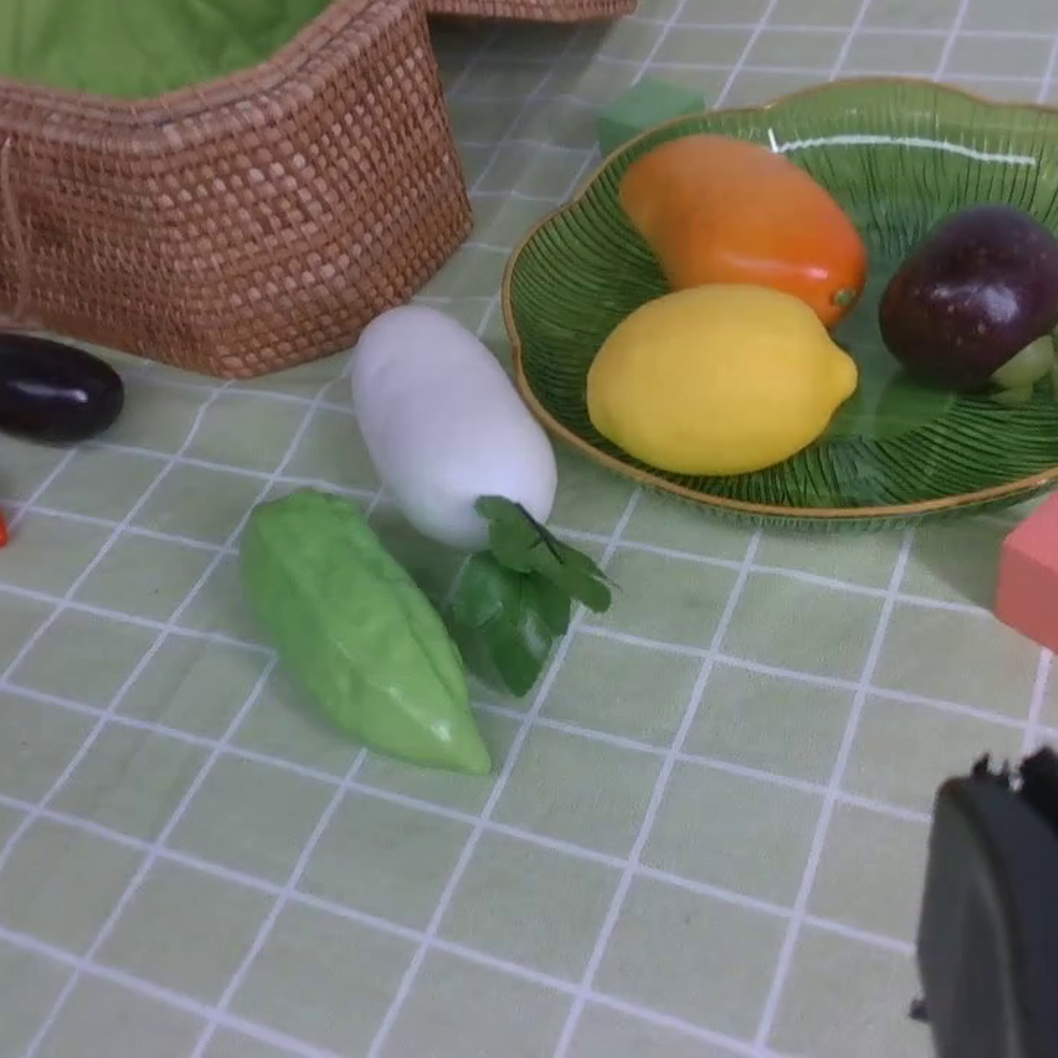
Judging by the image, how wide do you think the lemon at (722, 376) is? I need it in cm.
9.0 centimeters

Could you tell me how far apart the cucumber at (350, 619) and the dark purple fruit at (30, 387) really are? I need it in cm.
20.4 centimeters

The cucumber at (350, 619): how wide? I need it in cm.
4.7 centimeters

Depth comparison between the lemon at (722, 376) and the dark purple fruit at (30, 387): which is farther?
The dark purple fruit

